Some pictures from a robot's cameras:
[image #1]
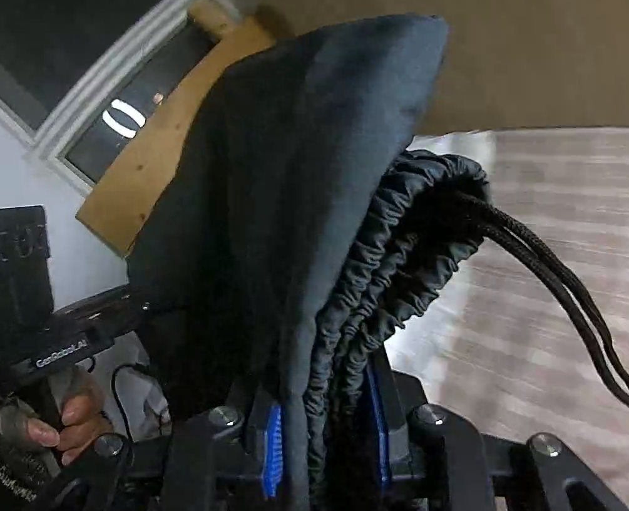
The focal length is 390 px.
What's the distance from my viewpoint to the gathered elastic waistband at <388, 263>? ~10.0 centimeters
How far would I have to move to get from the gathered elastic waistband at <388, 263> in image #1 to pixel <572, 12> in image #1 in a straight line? ~29.5 centimeters
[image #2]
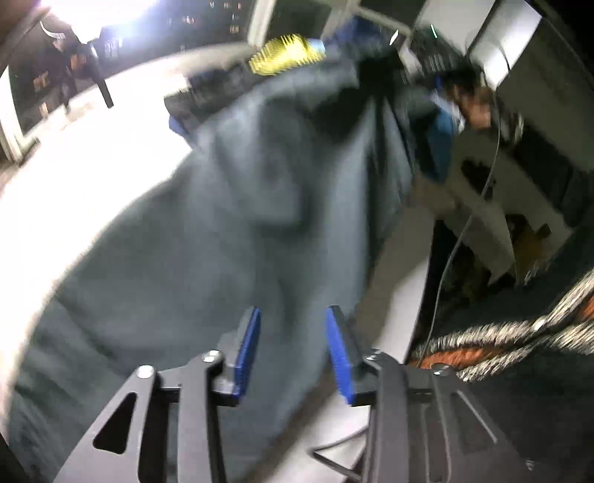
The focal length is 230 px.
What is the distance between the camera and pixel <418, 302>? ~24.3 centimeters
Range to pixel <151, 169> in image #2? ~23.8 centimeters
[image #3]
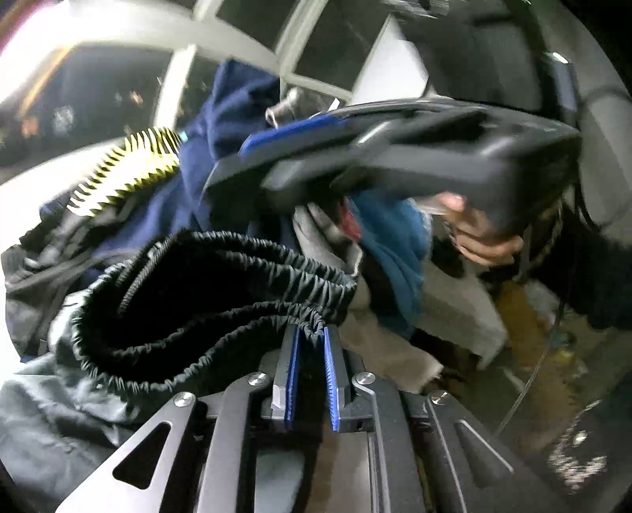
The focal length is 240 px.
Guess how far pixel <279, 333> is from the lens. ~13.3 centimeters
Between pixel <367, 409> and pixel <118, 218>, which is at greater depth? pixel <118, 218>
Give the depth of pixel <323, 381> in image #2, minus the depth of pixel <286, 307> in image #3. 4.1 centimeters
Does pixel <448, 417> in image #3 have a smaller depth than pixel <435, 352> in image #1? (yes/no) yes
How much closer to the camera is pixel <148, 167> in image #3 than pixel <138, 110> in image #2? 12.2 centimeters
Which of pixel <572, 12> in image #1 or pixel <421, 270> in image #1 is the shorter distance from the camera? pixel <421, 270> in image #1
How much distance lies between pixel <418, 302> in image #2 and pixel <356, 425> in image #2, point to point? ~15.9 centimeters
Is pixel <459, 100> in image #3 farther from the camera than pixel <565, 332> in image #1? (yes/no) no
